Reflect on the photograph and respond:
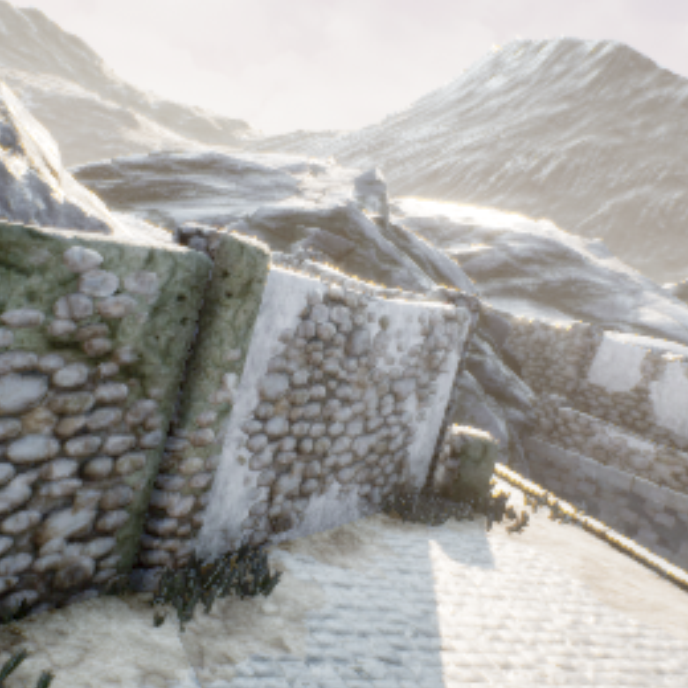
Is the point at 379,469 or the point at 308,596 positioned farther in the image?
the point at 379,469

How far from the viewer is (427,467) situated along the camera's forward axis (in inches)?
507

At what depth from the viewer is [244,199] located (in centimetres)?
2791

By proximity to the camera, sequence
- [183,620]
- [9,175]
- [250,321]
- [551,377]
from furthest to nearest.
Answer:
1. [551,377]
2. [9,175]
3. [250,321]
4. [183,620]

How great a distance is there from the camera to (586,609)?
10.2m

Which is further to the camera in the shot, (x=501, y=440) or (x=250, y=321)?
(x=501, y=440)

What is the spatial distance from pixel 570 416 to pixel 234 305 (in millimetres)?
16195

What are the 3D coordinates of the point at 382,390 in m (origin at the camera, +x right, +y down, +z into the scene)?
(0.49, 0.58, 10.85)

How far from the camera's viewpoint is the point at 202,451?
7672mm

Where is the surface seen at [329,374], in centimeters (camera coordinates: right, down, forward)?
(-16, 33, 957)

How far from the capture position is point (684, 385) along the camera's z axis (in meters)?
21.2

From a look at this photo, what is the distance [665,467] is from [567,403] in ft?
9.88

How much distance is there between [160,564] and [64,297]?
2.82 m

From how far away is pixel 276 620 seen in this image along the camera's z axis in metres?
7.72

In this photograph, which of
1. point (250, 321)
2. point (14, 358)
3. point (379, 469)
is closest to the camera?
point (14, 358)

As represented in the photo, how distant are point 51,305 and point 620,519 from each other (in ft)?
58.1

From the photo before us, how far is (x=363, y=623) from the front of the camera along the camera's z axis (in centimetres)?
817

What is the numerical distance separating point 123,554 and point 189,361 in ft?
5.74

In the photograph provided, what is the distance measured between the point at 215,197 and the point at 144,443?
2187 centimetres

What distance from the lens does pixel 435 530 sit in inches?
463

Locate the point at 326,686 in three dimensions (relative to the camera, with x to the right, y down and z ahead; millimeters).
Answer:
(-133, 2698, 6819)

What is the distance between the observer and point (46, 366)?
606 centimetres
